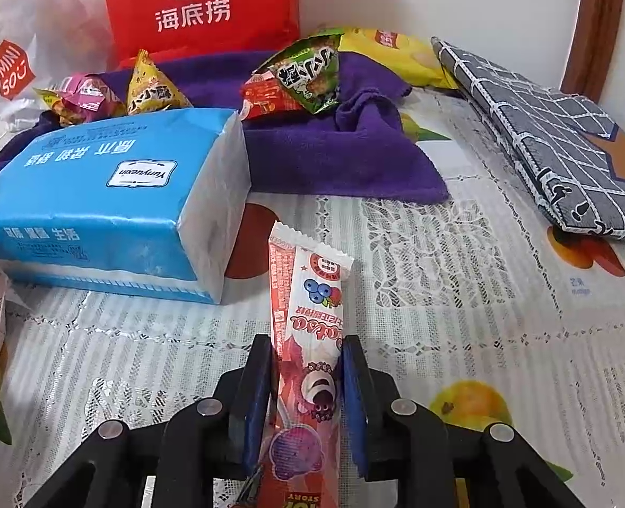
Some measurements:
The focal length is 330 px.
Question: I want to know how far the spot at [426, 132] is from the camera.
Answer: 24.7 cm.

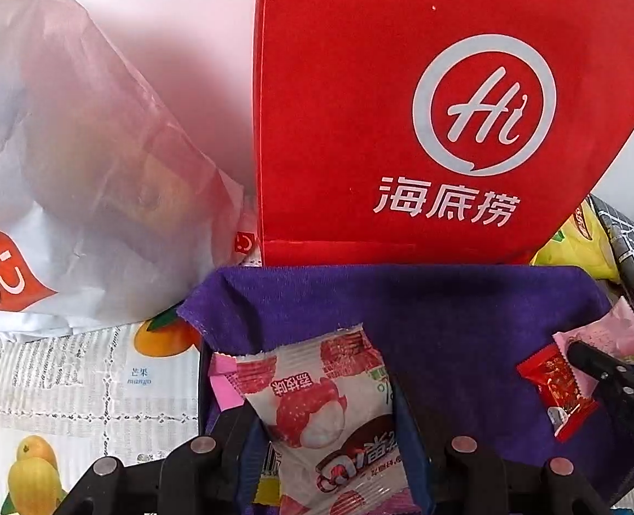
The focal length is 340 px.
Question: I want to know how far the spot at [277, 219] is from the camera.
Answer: 19.4 cm.

